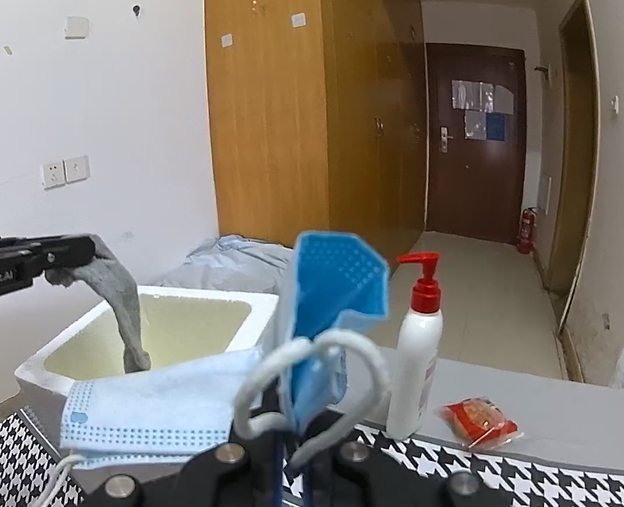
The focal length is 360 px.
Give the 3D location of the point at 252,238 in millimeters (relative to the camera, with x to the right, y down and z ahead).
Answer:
(-278, -71, 1667)

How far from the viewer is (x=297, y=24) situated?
1.23m

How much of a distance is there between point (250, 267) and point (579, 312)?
1715 millimetres

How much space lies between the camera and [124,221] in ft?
4.00

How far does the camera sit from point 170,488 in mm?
63

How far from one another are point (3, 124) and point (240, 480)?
47.57 inches

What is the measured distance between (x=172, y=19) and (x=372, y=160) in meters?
1.23

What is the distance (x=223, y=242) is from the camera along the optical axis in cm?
165.7

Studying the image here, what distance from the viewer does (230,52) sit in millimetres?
1394

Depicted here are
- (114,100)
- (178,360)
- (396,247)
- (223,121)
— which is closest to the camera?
(178,360)

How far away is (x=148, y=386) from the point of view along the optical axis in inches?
5.13

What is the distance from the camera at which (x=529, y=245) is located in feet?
10.18

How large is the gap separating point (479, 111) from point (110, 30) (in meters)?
3.30

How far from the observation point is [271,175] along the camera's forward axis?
1513 millimetres

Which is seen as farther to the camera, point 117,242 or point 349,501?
point 117,242

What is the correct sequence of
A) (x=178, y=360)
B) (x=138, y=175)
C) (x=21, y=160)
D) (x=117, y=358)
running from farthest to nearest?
(x=138, y=175)
(x=21, y=160)
(x=178, y=360)
(x=117, y=358)

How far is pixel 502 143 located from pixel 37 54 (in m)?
3.70

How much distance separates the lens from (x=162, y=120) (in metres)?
1.31

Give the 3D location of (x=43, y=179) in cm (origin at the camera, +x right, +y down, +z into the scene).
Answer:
(-84.9, -26.5, 89.4)

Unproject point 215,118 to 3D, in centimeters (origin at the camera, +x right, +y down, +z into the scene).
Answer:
(-43.7, -63.6, 153.8)

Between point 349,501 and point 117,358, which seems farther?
point 117,358

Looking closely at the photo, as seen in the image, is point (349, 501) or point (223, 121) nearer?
point (349, 501)

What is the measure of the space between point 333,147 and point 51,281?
1.32 m
